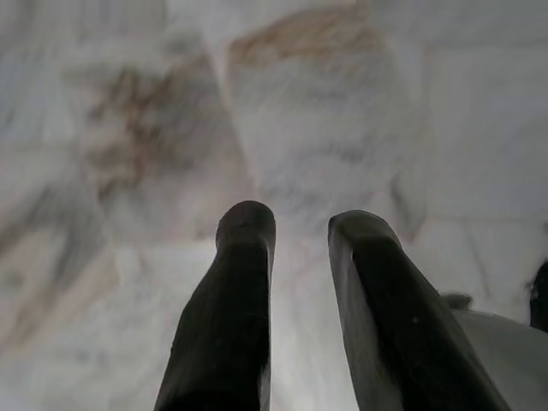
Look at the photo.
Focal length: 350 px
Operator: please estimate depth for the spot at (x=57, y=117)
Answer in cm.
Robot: Roughly 79.9cm.
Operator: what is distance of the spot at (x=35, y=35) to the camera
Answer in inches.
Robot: Roughly 33.4in.
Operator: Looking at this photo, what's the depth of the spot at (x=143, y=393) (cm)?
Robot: About 69.3cm from the camera.
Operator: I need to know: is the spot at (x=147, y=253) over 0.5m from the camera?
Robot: yes
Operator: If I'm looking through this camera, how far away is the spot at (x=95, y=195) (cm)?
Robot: It's 72.1cm away.
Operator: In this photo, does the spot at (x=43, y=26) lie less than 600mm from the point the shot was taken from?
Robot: no
